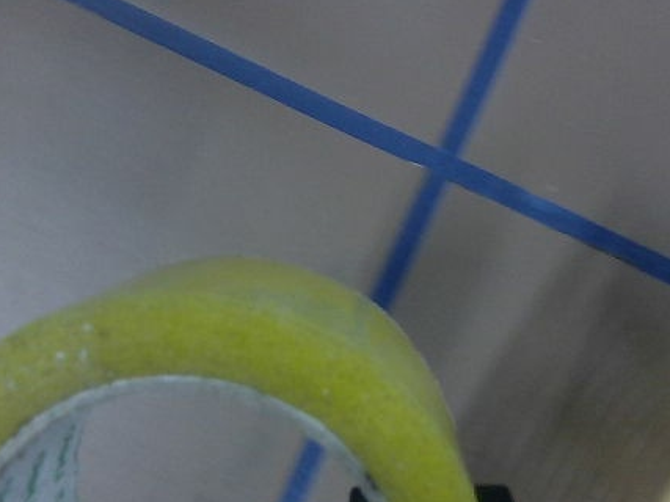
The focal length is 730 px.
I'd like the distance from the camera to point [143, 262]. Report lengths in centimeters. I'd say 30.1 centimeters.
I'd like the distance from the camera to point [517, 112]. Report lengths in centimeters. I'd say 29.5 centimeters.
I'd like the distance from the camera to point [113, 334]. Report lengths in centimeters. I'd say 11.8 centimeters.
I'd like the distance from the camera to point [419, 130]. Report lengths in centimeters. I'd say 29.6 centimeters.
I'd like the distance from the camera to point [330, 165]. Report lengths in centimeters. I'd say 29.7 centimeters.
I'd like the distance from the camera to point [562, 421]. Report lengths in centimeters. I'd say 29.7 centimeters.
